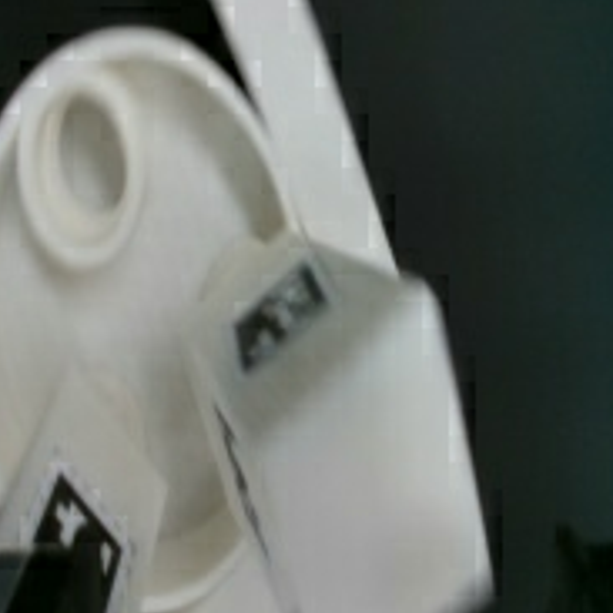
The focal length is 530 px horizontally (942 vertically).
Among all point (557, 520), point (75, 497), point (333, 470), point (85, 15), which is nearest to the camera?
point (333, 470)

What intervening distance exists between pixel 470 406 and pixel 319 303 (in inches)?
4.38

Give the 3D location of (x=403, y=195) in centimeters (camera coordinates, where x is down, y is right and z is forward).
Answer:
(-2.2, 3.5, 19.0)

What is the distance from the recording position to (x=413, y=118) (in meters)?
0.19

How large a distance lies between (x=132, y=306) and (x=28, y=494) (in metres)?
0.05

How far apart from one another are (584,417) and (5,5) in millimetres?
224

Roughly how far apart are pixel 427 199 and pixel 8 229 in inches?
5.41

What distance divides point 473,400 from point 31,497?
153 mm

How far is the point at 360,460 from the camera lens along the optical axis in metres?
0.10

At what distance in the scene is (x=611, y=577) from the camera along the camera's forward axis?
7.3cm

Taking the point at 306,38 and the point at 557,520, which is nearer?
the point at 306,38

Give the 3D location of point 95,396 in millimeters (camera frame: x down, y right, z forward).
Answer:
(15, -61, 153)

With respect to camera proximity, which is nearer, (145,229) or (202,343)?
(202,343)

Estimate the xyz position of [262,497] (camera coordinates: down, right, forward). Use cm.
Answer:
(2.0, -0.8, 10.0)

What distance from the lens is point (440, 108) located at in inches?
7.37

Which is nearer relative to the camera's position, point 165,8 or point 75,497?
point 75,497

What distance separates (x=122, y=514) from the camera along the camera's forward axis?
143 millimetres

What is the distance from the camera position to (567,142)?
0.20 m

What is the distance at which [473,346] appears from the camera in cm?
20.3

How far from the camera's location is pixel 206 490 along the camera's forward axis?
0.18 meters

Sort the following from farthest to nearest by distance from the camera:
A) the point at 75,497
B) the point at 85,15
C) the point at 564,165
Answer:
1. the point at 564,165
2. the point at 85,15
3. the point at 75,497

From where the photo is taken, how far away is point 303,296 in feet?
0.40

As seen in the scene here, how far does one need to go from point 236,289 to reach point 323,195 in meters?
0.03
